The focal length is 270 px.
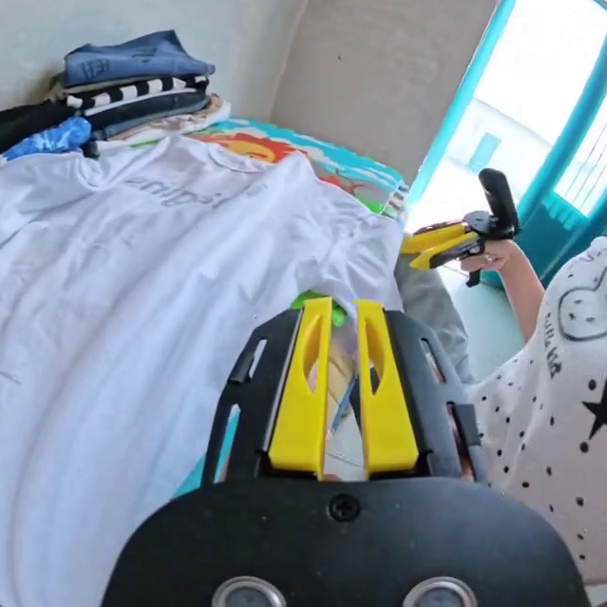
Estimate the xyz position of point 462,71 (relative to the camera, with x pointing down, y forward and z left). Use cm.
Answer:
(-141.1, 103.5, -88.1)

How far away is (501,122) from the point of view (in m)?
1.234

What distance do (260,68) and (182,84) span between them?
977 mm

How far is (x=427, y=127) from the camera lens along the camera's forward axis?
52.22 inches

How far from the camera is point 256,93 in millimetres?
1327

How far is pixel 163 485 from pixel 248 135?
2.938 feet

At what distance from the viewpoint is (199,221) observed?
1.145 feet

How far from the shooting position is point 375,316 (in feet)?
0.343

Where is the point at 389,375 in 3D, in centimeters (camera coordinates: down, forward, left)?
(2.3, 8.0, -2.7)

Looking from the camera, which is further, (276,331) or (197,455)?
(197,455)

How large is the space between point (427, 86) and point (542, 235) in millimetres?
1312

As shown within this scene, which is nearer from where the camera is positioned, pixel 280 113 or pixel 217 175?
pixel 217 175

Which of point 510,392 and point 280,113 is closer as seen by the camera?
point 510,392

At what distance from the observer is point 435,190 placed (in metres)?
1.715

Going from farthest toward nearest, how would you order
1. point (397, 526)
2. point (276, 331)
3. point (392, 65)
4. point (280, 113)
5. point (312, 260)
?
point (280, 113) > point (392, 65) > point (312, 260) > point (276, 331) > point (397, 526)

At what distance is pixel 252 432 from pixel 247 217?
13.69 inches

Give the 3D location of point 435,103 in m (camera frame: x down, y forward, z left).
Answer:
(-1.240, 1.218, -0.755)

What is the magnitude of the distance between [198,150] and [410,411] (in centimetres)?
65.4

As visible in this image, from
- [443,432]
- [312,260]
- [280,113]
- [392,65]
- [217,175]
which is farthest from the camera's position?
[280,113]

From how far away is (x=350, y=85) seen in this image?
1.329 m

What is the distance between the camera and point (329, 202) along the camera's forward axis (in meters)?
0.461

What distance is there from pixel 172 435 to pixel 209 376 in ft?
0.189

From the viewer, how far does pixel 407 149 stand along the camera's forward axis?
145.0 centimetres
